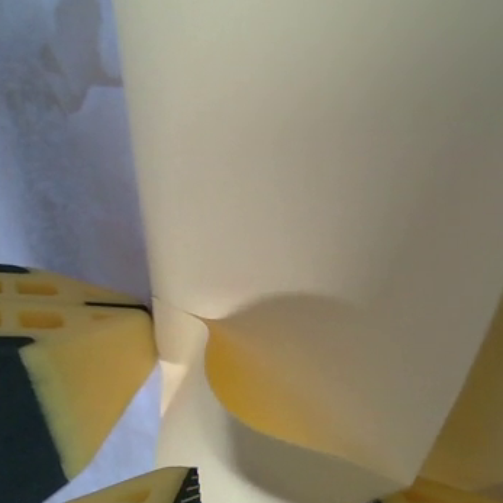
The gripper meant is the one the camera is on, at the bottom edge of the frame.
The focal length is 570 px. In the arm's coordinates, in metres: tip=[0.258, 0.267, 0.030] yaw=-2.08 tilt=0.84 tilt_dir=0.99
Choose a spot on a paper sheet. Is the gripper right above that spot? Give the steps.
Paper sheet: pixel (350, 90)
Where the gripper would land: (299, 480)
Gap right in the image ≈ -0.006 m (measured in the arm's xy plane; from this camera angle, the point appears right of the landing spot)
Gap up in the image ≈ 0.062 m
Image right, in the arm's axes = (cos(yaw), sin(yaw)) = (cos(-2.08), sin(-2.08)) = (-0.487, -0.873)
Image up, in the arm's axes = (-sin(yaw), cos(yaw)) = (0.873, -0.487)
Move = gap right · image right + gap up · image up = -0.006 · (-0.487, -0.873) + 0.062 · (0.873, -0.487) = (0.057, -0.025) m
Target = tip + move = (0.258, 0.267) + (0.057, -0.025) = (0.315, 0.242) m
Distance to move = √(0.057² + (-0.025)²) = 0.062 m
Lined up (within 0.02 m)? 0.062 ≥ 0.02, so no
